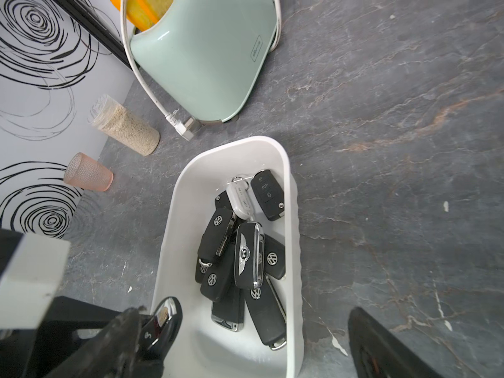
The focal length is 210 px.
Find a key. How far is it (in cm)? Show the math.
Location: (268, 192)
Edges: (258, 172), (281, 216)
Size in pixels = √((281 - 258)² + (216 - 172)²) = 50 px
True size ≈ 6.6 cm
Depth = focal length × true size / size in pixels = 210 × 6.6 / 50 = 27.7 cm
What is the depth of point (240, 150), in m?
0.268
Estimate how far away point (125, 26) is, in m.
0.278
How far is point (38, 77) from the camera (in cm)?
57.6
